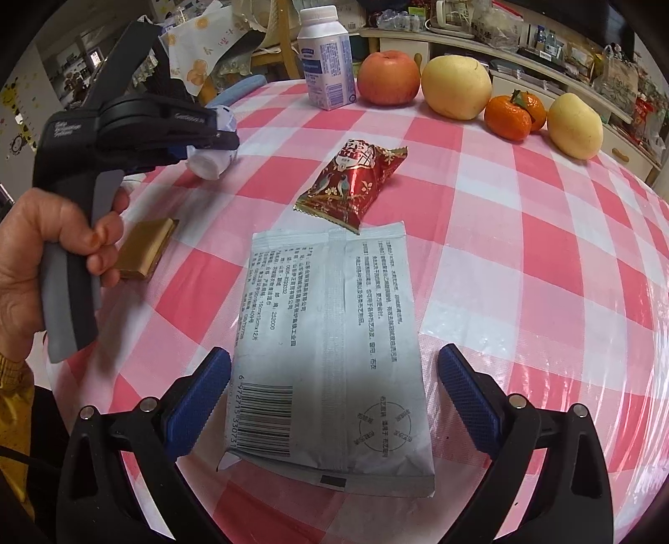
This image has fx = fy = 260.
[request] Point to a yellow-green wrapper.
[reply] Not visible.
[request] Find a red foil snack wrapper. Give the pixel, then the depth in centimetres.
[reply] x=355, y=180, 15.1 centimetres
[request] Point to an apple, then give the depth in centimetres.
[reply] x=389, y=77, 21.2 centimetres
[request] What's the depth to the tangerine at x=514, y=110 (centimetres)?
[reply] 17.2
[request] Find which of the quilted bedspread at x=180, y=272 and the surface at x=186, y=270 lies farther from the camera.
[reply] No quilted bedspread visible.
